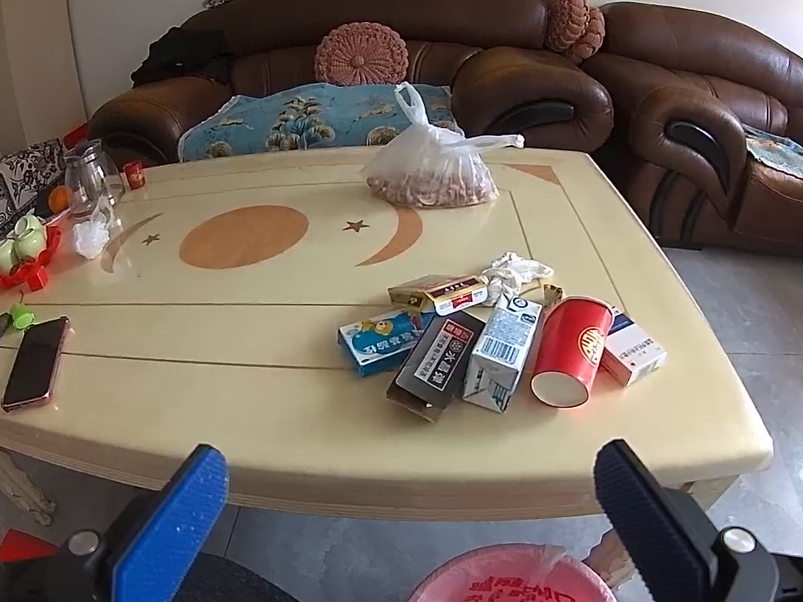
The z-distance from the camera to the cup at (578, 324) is 0.38 meters.
